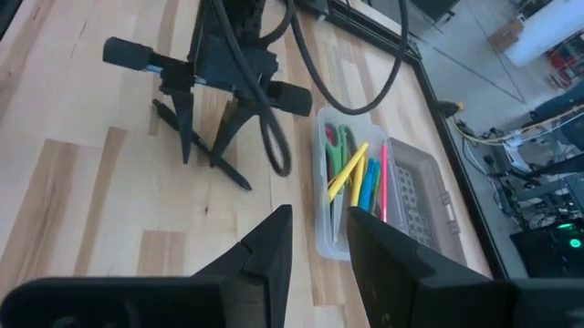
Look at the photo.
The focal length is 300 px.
Is the yellow marker located at x=341, y=178 still farther away than 10 cm along the line the tool tip is pointing? Write 1 for yes and 0 for no.

1

By how much, and which way, is the yellow marker located at x=341, y=178 off to the side of the gripper, in centimetres?

5.1 cm to the right, more or less.

Is the black pen located on the left relative to the gripper in this image? Write 1 for yes and 0 for no.

1

find the forward offset of the black pen from the fingertips along the approach axis
Measure in centimetres.

I'd say 23.0 cm.

